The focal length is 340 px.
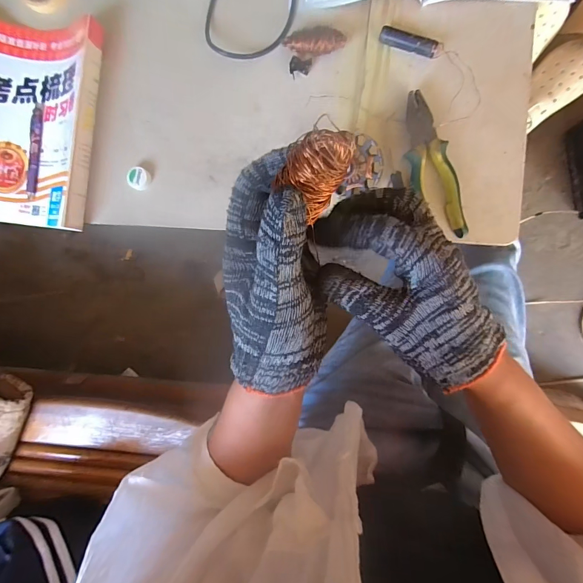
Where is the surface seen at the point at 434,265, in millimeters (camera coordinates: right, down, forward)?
(86, -15, 207)

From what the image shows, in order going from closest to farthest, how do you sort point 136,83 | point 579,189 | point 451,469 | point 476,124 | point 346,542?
point 346,542
point 451,469
point 476,124
point 136,83
point 579,189

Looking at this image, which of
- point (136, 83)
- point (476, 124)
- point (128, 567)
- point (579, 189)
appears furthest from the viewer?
point (579, 189)

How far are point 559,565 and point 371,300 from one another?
202mm

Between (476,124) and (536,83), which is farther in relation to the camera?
(536,83)

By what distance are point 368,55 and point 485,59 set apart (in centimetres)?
14.7

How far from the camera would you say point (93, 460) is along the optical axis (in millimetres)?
689

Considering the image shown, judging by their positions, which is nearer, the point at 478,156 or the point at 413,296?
the point at 413,296

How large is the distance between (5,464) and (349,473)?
0.755 metres

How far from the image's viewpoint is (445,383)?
0.748 feet

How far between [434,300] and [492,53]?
42.0 centimetres

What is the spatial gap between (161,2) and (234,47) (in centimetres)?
12.0

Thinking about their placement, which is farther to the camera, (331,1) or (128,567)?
(331,1)

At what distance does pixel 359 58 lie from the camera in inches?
18.36

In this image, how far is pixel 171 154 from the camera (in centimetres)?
50.7

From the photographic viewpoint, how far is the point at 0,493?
0.672 meters

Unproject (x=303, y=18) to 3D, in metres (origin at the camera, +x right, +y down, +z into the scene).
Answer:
(0.016, -0.378, 0.477)

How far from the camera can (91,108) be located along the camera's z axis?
49.4 centimetres

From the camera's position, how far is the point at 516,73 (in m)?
0.435

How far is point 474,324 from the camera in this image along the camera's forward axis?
0.212 m

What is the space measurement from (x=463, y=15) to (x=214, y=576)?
0.646 m

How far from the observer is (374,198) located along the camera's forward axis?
0.234 m

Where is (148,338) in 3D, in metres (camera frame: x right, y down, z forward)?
(-0.438, 0.144, 1.056)
